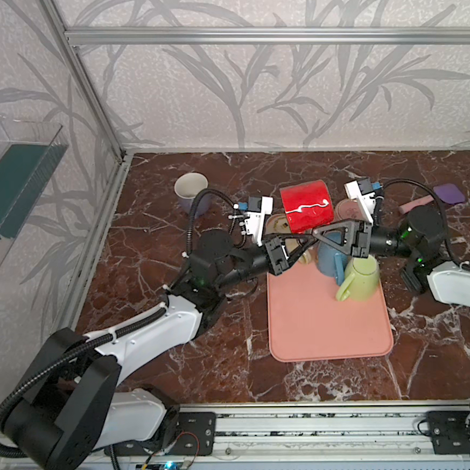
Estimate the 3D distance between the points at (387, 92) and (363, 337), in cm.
66.1
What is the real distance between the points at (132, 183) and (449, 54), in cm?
95.1
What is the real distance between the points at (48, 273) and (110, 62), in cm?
55.0
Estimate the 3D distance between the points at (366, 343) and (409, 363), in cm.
9.5
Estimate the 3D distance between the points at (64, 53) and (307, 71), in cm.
61.2
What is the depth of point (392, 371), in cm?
82.8
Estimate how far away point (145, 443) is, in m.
0.685
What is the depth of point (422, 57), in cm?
105.0
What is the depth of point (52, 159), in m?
0.747
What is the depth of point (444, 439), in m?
0.744
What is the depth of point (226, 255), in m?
0.624
